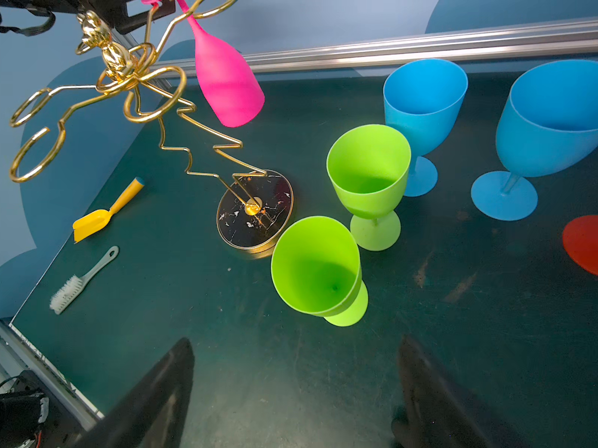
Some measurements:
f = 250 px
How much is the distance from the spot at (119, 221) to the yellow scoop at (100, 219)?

4.5 centimeters

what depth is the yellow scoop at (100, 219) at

59.2 centimeters

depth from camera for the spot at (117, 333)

47.0 centimeters

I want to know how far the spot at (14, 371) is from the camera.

50.6 centimeters

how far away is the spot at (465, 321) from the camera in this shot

32.2 centimeters

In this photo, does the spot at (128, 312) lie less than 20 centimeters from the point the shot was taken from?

No

